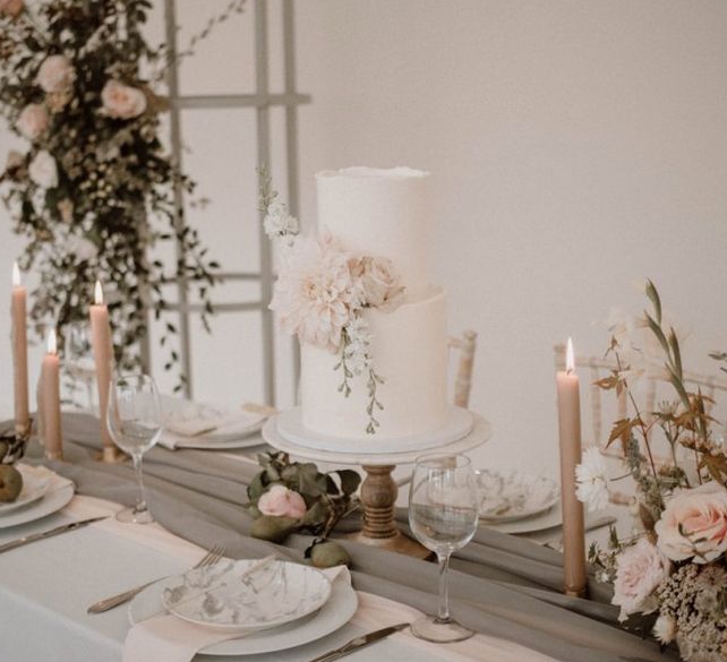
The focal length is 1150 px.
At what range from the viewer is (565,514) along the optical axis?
4.93 feet

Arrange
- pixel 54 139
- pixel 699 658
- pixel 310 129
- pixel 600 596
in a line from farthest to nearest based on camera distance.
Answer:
pixel 310 129 > pixel 54 139 > pixel 600 596 > pixel 699 658

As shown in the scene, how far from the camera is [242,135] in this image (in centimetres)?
423

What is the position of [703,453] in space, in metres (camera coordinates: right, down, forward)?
(0.38, 0.14, 1.27)

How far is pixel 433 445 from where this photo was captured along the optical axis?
1646 mm

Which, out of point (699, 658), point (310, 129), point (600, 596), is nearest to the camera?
point (699, 658)

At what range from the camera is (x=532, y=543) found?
167cm

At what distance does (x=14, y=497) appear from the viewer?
6.05 ft

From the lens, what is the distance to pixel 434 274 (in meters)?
3.80

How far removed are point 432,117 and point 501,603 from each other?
2.47m

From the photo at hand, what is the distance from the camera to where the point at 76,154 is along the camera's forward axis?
3.27 m

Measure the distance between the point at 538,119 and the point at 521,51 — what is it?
21cm

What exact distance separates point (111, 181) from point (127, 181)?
58mm

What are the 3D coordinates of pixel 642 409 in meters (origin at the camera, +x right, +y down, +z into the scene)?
(0.67, 0.19, 2.74)

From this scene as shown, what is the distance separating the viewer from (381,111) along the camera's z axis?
3859 millimetres

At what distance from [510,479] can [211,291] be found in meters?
2.62

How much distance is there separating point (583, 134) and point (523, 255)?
416 mm

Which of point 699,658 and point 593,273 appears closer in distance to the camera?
point 699,658

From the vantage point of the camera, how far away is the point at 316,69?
13.2 feet

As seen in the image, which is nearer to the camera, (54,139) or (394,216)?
(394,216)

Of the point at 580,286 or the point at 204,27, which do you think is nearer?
the point at 580,286

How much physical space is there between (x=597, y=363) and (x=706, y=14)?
1.18 m

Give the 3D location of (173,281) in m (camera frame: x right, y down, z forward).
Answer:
(-0.61, -0.16, 3.67)
